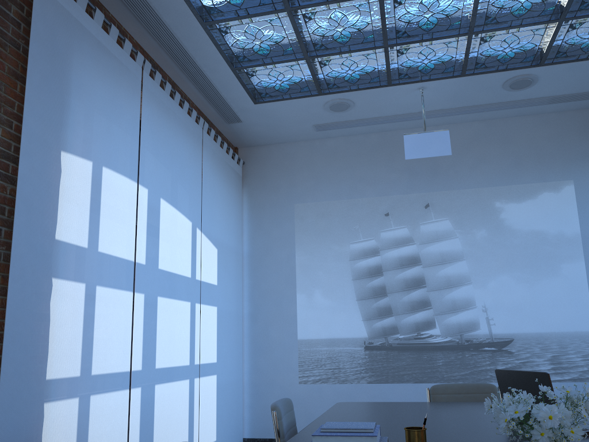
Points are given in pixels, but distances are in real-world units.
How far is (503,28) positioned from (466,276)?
2.86m

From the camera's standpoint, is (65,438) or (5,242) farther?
(65,438)

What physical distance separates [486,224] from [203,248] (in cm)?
345

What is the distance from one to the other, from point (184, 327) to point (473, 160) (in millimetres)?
4113

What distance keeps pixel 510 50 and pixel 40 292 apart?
184 inches

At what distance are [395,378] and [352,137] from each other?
3177 millimetres

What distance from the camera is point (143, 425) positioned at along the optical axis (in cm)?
413

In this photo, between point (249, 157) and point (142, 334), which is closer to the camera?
point (142, 334)

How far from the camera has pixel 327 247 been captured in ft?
22.0

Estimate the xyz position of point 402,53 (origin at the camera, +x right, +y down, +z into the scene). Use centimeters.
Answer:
(106, -184, 501)

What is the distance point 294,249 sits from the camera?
6.79 metres

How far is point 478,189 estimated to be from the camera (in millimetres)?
6390

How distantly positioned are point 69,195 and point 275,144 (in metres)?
4.06

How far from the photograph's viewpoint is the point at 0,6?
3039mm

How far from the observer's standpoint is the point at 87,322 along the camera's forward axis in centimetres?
351

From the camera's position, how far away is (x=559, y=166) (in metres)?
6.22

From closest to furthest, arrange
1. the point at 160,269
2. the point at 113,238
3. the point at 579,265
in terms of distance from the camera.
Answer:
the point at 113,238
the point at 160,269
the point at 579,265

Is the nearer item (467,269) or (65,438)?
(65,438)

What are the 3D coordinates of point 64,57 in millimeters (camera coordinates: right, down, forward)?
(-1565, -1253, 3471)

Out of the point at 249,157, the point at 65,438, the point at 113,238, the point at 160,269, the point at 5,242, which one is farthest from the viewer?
the point at 249,157

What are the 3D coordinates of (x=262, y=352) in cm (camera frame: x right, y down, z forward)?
(-41, 144, 662)

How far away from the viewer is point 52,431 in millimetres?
3108

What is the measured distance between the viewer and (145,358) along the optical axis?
4232mm
